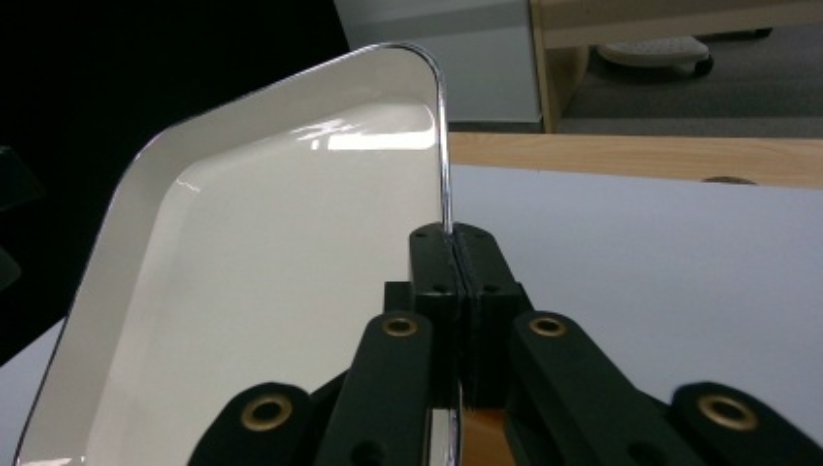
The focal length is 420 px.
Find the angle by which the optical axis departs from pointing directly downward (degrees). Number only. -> 51
